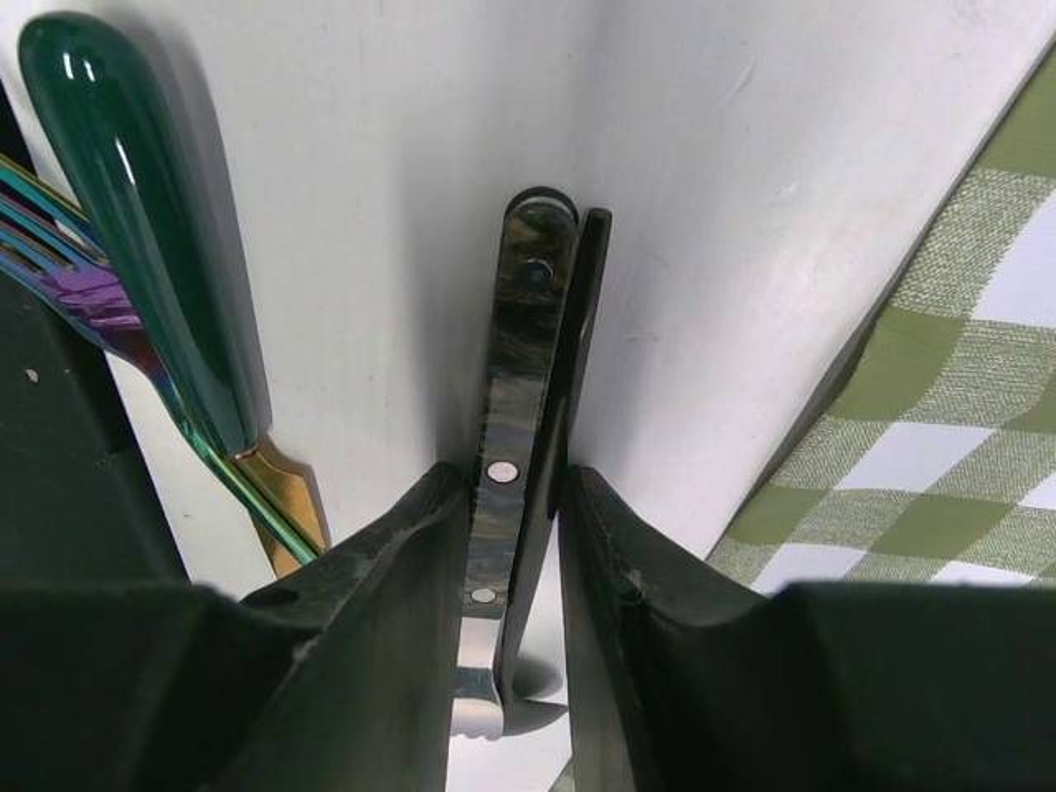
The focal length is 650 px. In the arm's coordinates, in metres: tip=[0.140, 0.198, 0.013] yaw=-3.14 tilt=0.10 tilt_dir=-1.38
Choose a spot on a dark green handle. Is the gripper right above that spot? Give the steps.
Dark green handle: at (89, 81)
Where the gripper would land: (512, 472)
Offset right in the image ~ -0.052 m
Offset up in the image ~ 0.089 m
Image right, in the arm's axes = (cos(yaw), sin(yaw)) = (cos(-3.14), sin(-3.14)) = (-1.000, -0.002)
Image up, in the arm's axes = (-sin(yaw), cos(yaw)) = (0.002, -1.000)
Move = offset right * image right + offset up * image up = -0.052 * (-1.000, -0.002) + 0.089 * (0.002, -1.000) = (0.052, -0.089) m
Target = tip + move = (0.140, 0.198) + (0.052, -0.089) = (0.192, 0.109) m
Length of the move = sqrt(0.052**2 + (-0.089)**2) = 0.103 m
Lined up (within 0.02 m)? 0.103 >= 0.02, so no
